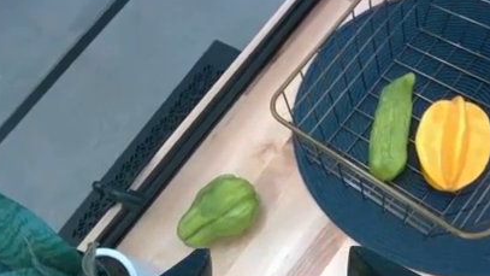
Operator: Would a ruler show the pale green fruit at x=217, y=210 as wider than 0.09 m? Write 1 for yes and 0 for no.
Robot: 0
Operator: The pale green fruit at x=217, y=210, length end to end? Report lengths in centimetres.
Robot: Approx. 10.1 cm
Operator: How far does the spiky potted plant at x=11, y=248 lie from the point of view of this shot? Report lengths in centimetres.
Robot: Approx. 32.7 cm
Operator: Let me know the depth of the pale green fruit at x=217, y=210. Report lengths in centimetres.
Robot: Approx. 43.1 cm
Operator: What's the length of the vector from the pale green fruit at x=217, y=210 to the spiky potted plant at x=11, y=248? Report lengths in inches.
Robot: Approx. 7.8 in
